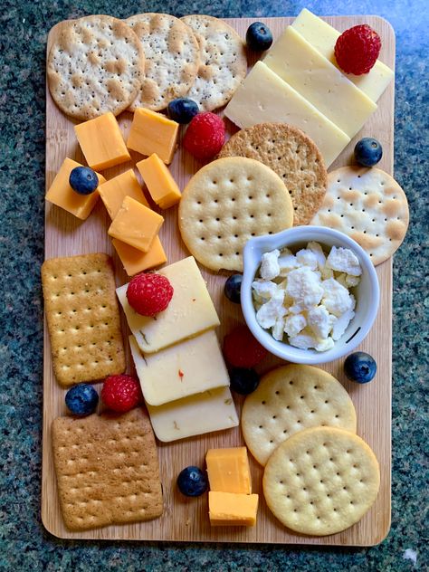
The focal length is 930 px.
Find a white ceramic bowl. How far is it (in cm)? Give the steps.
Pixel: (360, 291)
Edges: (255, 237), (360, 340)
Apparent size = sqrt((360 - 255)**2 + (340 - 237)**2) = 147 px
Real size ~ 6.9 cm
Distance from the camera = focal length * real size / apparent size = 930 * 6.9 / 147 = 43.7 cm
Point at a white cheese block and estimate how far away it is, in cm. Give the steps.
Pixel: (283, 109)
Edges: (239, 87), (347, 144)
Apparent size = sqrt((347 - 239)**2 + (144 - 87)**2) = 122 px
Real size ~ 6.2 cm
Distance from the camera = focal length * real size / apparent size = 930 * 6.2 / 122 = 47.3 cm
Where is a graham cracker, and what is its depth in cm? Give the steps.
Pixel: (82, 318)
Edges: (75, 256), (90, 380)
Apparent size = sqrt((90 - 75)**2 + (380 - 256)**2) = 125 px
Real size ~ 6.4 cm
Distance from the camera = focal length * real size / apparent size = 930 * 6.4 / 125 = 47.6 cm
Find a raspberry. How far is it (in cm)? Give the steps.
Pixel: (357, 49)
Edges: (346, 72), (370, 26)
Apparent size = sqrt((370 - 346)**2 + (72 - 26)**2) = 52 px
Real size ~ 2.6 cm
Distance from the camera = focal length * real size / apparent size = 930 * 2.6 / 52 = 46.5 cm
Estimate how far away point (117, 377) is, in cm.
47.2
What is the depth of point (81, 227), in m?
0.486
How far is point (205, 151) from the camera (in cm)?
47.3
